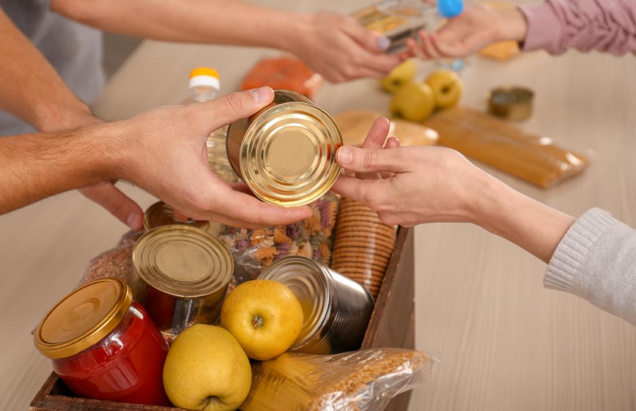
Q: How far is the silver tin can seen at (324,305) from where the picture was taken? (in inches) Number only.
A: 34.0
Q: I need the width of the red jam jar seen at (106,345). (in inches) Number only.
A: 3.4
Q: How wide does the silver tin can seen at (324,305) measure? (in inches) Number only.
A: 3.2
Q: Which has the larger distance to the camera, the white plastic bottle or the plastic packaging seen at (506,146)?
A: plastic packaging
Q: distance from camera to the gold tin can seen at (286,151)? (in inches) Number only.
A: 33.3
